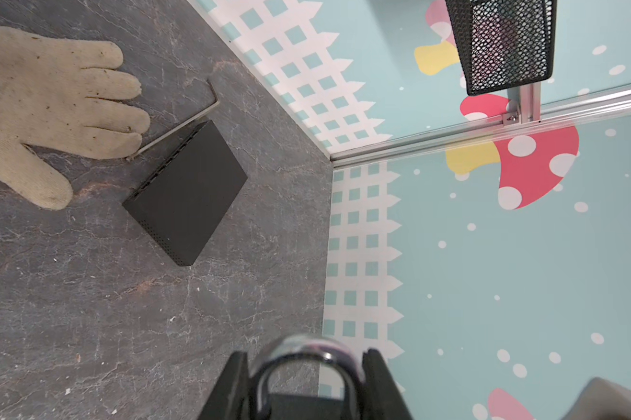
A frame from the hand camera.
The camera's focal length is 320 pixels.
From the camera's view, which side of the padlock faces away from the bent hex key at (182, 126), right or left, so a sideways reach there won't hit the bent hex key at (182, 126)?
right

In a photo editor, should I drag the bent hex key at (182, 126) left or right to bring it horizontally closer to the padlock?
right

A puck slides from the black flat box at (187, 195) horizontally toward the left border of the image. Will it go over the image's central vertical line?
no

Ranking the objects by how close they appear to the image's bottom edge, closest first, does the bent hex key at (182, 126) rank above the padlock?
no

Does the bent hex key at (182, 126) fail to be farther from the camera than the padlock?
no

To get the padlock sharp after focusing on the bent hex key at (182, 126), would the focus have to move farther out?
no

